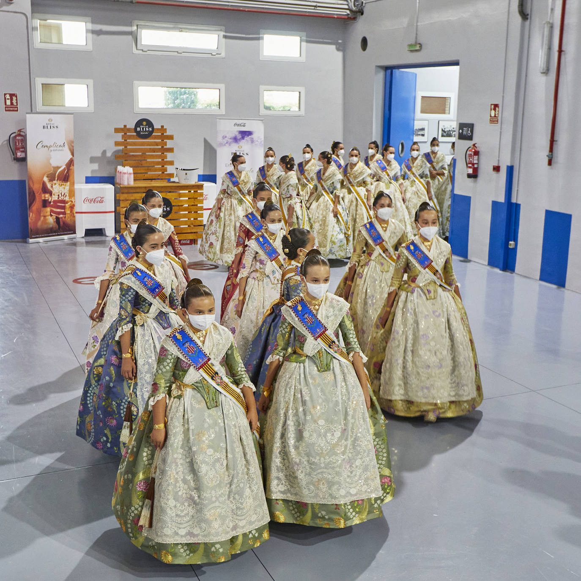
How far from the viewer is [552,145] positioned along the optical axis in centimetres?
831

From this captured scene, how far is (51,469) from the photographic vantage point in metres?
3.96

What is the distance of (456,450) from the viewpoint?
13.9 feet

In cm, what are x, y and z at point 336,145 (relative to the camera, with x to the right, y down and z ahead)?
(73, -232, 1115)

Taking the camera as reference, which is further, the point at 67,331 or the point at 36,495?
the point at 67,331

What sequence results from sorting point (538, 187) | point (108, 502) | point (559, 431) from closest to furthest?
point (108, 502)
point (559, 431)
point (538, 187)

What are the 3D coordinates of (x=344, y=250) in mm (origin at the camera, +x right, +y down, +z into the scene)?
(722, -535, 9336)

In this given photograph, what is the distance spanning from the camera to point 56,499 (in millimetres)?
3650

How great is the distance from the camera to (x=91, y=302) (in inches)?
287

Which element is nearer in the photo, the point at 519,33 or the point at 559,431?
the point at 559,431

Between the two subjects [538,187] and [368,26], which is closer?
[538,187]

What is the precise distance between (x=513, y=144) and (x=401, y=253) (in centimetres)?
520

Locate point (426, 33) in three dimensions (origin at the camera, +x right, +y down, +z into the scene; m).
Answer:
(2.07, -3.91, 10.60)

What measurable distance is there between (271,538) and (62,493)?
120cm

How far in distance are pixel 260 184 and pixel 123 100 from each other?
21.3 feet

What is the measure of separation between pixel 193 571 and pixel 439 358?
7.01 feet

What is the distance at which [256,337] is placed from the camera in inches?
162

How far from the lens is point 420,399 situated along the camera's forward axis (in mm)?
4523

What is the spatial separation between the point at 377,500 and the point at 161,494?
3.49 ft

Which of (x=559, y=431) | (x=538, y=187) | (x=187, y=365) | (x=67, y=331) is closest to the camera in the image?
(x=187, y=365)

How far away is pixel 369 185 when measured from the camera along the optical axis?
9.92 metres

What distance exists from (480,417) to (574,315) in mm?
3033

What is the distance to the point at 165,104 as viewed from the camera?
1178cm
